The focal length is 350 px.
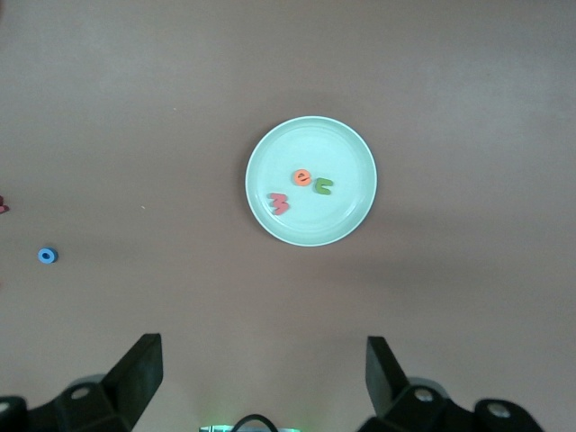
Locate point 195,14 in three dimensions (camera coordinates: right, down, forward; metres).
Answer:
(-0.132, -0.283, 0.481)

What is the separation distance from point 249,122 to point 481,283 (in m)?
0.481

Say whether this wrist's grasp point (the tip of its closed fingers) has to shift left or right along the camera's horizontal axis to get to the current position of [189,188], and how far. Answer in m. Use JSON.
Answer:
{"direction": "left", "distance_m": 0.146}

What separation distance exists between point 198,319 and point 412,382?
16.42 inches

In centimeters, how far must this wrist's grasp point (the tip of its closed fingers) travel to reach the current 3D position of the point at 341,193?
41.0

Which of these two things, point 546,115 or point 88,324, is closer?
point 546,115

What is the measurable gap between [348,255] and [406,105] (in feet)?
0.828

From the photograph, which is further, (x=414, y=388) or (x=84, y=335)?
(x=84, y=335)

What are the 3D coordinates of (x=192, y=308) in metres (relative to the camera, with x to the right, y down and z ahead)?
(-0.168, 0.156, 0.595)

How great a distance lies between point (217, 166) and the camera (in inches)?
21.11

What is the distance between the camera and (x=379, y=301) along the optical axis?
23.95 inches

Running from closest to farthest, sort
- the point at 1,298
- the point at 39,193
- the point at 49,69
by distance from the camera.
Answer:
the point at 49,69
the point at 39,193
the point at 1,298

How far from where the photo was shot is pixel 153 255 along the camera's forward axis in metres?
0.568

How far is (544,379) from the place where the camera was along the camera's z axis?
2.187ft

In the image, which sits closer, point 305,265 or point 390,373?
point 390,373

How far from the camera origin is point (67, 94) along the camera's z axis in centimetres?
49.9

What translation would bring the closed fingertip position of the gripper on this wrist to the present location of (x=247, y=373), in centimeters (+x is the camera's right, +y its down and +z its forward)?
(-6.6, 22.4, 46.9)

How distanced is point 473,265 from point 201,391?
540 millimetres

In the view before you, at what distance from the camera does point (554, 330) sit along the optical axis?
640mm

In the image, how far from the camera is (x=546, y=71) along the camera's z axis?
1.722 feet

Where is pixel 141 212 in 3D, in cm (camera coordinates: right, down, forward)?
(-23.5, -0.7, 54.8)

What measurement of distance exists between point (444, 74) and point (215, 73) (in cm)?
33.9

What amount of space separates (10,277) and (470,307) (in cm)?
78.5

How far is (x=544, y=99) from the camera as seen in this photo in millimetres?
535

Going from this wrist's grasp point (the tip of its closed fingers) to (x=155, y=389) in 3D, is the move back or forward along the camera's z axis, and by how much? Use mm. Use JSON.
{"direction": "back", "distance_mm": 24}

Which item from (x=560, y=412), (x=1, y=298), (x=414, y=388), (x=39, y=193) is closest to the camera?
(x=414, y=388)

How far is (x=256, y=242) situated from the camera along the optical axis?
57.0 cm
